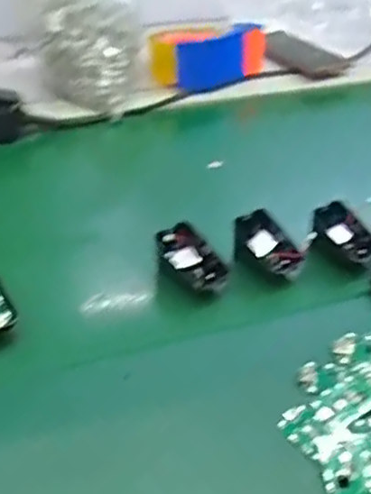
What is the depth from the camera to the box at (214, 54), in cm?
88.6
